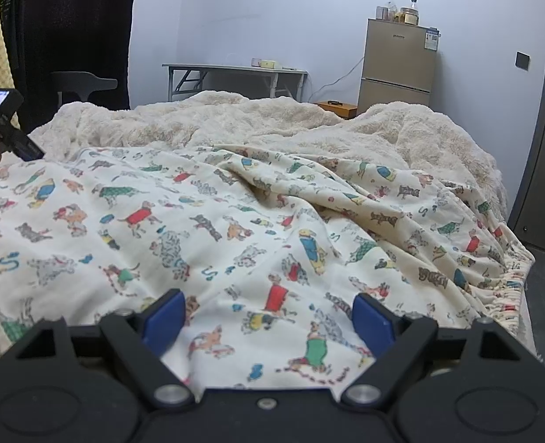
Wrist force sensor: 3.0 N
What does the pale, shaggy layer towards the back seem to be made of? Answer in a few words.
Fluffy fleece or faux fur
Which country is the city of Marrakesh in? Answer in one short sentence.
Marrakesh is in Morocco.
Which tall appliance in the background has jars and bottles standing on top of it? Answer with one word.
Fridge
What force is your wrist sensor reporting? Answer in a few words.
3.0 newtons
I want the one farther from the camera, the spot at (525, 217) or the spot at (146, 87). Format: JSON
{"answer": "spot at (146, 87)"}
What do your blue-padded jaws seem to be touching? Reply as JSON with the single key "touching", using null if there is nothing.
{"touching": "white blanket with colourful animal print"}
How far does the camera sit from the bed @ (301, 121)? Use metres. Format: JSON
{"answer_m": 1.25}
